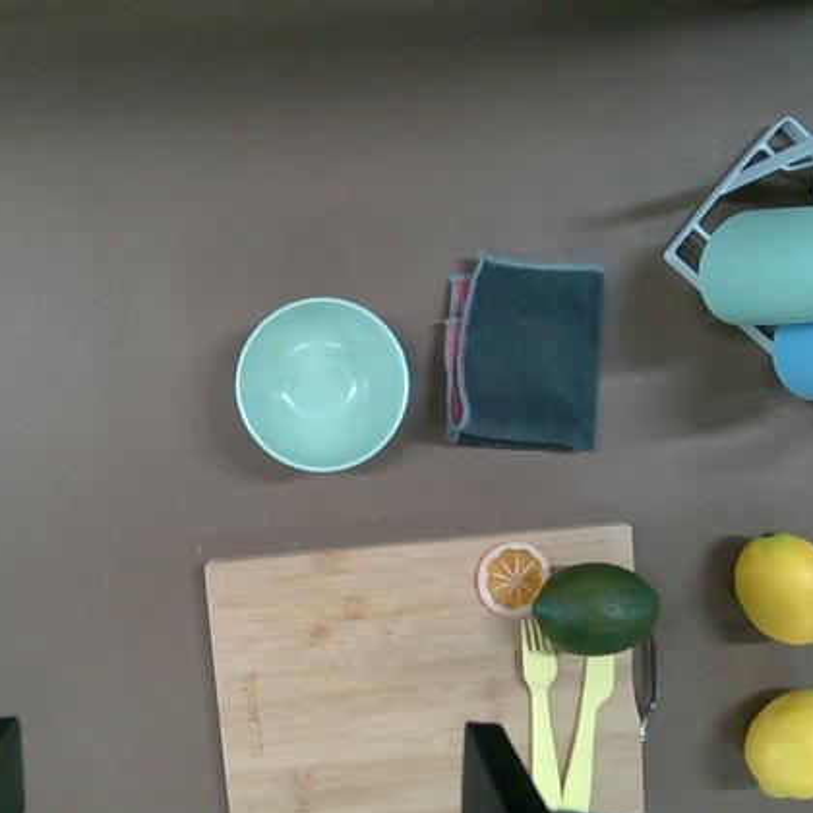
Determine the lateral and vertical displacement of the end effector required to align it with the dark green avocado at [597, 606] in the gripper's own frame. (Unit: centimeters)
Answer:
The in-plane displacement from the gripper axis to the dark green avocado at [597, 606] amounts to 22.2 cm to the right and 7.8 cm down.
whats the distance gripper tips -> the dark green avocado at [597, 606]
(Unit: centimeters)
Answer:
Around 42.0 cm to the dark green avocado at [597, 606].
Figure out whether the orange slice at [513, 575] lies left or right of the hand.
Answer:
Hmm, right.
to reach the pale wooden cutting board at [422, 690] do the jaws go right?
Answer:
yes
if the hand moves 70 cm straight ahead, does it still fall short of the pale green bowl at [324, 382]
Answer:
no
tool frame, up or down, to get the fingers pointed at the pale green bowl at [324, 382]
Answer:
To aim directly at the pale green bowl at [324, 382], the end effector must shift, in its own frame, up.
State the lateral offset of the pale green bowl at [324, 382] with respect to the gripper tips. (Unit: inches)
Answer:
Something like 1.3 in to the right.
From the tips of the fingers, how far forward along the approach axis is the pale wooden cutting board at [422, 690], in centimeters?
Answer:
Something like 40.0 cm.
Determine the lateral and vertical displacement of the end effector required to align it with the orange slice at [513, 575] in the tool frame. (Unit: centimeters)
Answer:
To line the gripper up with the orange slice at [513, 575] in its own frame, it should move 17.9 cm to the right and 7.0 cm down.
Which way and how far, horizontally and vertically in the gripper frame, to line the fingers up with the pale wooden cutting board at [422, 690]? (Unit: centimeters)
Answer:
The alignment correction needed for the pale wooden cutting board at [422, 690] in the tool frame is 11.0 cm to the right and 16.0 cm down.
